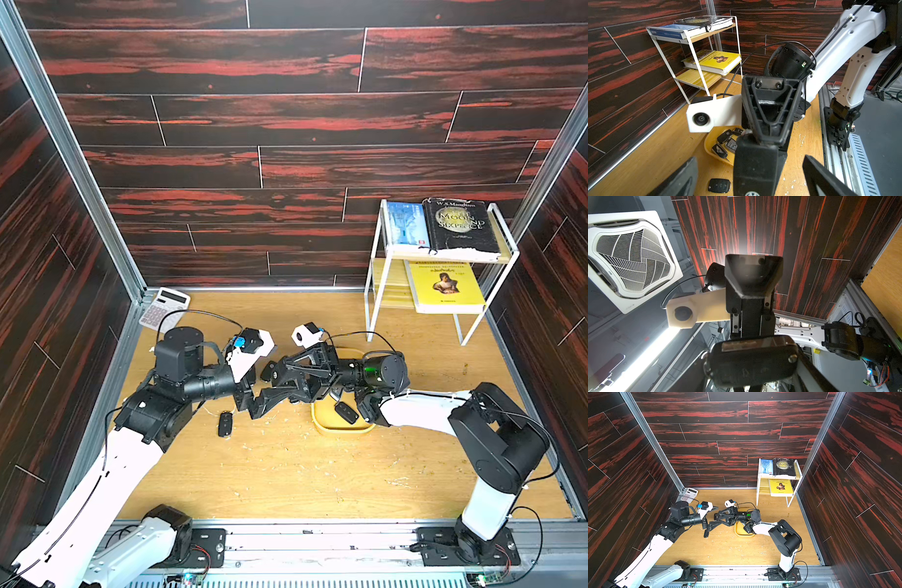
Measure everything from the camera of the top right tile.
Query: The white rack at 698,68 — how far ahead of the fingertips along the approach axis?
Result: approximately 33.0 centimeters
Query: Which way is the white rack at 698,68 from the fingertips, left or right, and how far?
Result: left by 17.9 centimeters
